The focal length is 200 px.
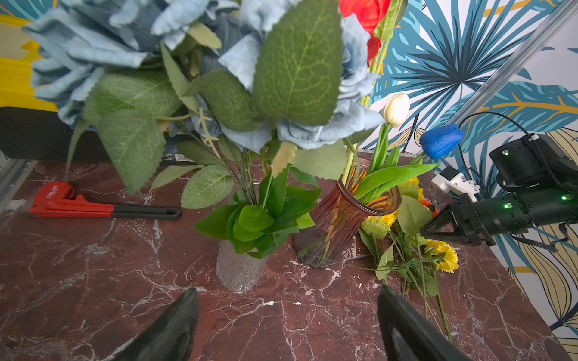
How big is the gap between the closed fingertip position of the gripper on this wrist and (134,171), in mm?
105

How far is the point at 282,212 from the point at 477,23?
0.705 metres

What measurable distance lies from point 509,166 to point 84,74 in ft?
1.731

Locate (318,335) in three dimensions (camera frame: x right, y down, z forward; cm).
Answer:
(5.1, 25.2, 34.8)

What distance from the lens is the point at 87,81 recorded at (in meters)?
0.119

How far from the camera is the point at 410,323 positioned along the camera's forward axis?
0.071m

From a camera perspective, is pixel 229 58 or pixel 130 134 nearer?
pixel 229 58

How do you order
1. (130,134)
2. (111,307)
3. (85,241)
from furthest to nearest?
(85,241), (111,307), (130,134)

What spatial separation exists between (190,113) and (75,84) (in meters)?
0.064

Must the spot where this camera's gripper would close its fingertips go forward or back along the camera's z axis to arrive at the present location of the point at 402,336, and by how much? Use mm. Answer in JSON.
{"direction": "back", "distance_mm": 19}

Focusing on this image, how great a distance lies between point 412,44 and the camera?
52.5 centimetres

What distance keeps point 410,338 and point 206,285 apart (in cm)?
34.8

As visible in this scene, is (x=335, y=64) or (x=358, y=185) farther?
(x=358, y=185)

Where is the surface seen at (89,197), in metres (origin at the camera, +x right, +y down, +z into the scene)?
(-0.369, 0.030, 0.373)

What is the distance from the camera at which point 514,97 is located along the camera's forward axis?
0.609 meters

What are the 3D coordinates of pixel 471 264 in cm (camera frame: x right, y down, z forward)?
(49.9, 21.8, 55.1)

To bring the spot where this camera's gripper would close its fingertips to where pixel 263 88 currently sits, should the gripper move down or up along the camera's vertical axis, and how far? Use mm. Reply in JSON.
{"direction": "up", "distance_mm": 86}

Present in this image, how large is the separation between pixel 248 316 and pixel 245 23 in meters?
0.373

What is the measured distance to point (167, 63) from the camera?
9.5 centimetres

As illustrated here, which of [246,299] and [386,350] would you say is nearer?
[386,350]

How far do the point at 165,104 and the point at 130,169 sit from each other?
42 mm

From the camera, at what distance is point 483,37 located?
54.7 cm

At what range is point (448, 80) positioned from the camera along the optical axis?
2.057 feet

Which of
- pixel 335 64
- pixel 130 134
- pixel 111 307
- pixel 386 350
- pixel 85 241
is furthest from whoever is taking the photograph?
pixel 85 241

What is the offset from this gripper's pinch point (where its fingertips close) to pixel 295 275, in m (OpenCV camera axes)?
(0.014, 0.126, 0.302)

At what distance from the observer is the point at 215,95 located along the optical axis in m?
0.110

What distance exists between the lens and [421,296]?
420 millimetres
